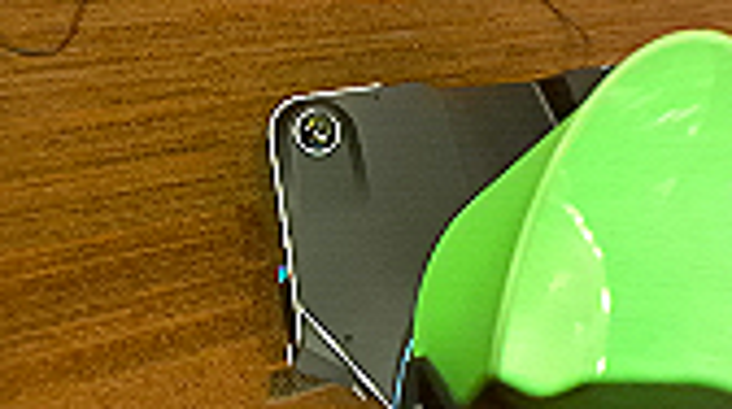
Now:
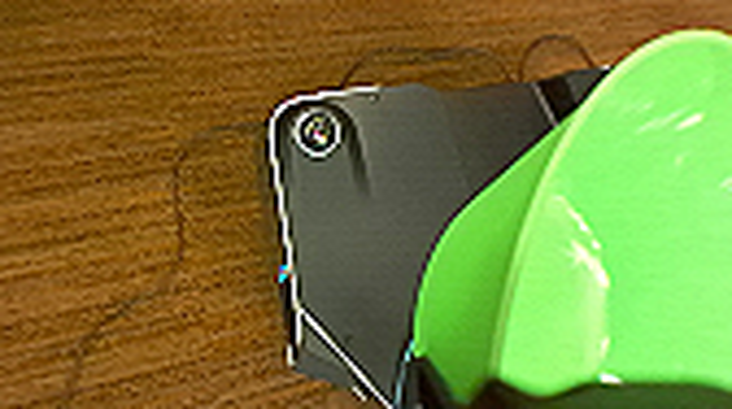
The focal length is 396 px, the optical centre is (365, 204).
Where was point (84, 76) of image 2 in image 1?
out of view
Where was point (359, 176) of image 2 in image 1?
moved
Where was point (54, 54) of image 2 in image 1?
out of view
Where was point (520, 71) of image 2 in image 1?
out of view
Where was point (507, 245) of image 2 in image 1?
on the gripper
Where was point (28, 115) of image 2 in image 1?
out of view
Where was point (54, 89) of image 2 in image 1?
out of view
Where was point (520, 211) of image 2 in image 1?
on the gripper
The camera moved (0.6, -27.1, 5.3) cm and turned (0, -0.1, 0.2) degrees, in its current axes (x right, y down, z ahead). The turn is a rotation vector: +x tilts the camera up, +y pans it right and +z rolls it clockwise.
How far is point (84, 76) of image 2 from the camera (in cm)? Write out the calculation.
Same point in image 1: out of view, so can't triangulate
Depth by eye ≈ 71.3 cm
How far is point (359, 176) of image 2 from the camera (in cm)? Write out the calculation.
Same point in image 1: it moved, so can't triangulate
Depth by eye ≈ 47.6 cm
